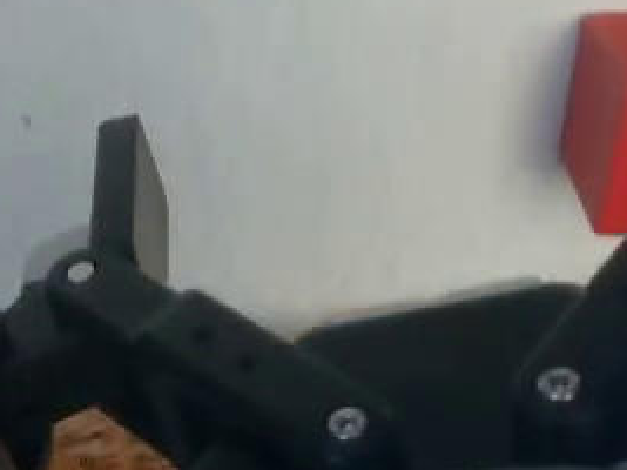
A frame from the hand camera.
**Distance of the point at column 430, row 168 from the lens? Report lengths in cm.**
Around 47.4 cm.

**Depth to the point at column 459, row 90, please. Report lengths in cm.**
Around 45.8 cm.

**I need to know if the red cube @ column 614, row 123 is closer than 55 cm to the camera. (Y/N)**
Y.

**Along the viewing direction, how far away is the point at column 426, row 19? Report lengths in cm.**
Around 44.2 cm.

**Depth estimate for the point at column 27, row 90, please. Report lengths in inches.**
Around 17.4 in.

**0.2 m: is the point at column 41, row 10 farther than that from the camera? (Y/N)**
Y.

